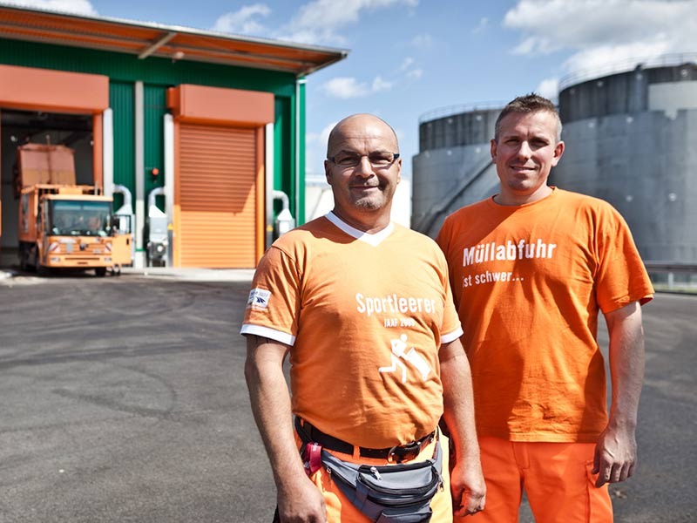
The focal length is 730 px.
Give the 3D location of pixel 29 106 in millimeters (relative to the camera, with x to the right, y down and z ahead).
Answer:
(-11555, -5596, 26312)

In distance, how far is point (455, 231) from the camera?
3199 mm

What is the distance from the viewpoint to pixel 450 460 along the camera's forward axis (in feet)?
9.23

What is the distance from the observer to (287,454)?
2246 mm

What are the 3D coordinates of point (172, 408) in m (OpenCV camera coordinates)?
(-1.57, 1.31, 6.48)

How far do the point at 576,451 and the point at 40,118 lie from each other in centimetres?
3524

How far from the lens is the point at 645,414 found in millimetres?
6488

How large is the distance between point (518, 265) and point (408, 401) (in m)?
0.87

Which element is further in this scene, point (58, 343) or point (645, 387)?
point (58, 343)

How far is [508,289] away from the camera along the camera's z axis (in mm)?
2955

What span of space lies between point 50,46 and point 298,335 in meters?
27.6

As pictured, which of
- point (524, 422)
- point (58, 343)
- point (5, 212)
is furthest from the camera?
point (5, 212)

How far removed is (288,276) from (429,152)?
4214 centimetres

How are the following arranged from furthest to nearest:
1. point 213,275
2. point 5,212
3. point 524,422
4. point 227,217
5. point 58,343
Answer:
point 5,212, point 227,217, point 213,275, point 58,343, point 524,422

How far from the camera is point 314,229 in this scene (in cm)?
246

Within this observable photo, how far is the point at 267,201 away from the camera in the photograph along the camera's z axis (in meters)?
30.2

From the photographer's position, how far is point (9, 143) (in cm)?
3969

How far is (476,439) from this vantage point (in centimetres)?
269

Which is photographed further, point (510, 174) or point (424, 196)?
point (424, 196)

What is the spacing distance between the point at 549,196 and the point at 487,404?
35.5 inches

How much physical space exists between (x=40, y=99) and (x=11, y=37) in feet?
7.74

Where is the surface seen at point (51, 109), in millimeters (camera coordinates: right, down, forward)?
(-10927, -5600, 26781)

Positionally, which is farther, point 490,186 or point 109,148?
point 490,186
